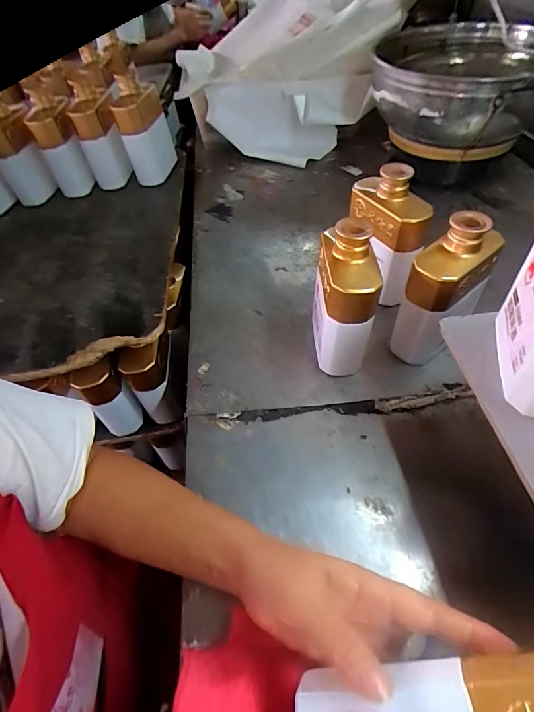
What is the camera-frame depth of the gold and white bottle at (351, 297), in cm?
43.5
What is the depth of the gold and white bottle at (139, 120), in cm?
80.7
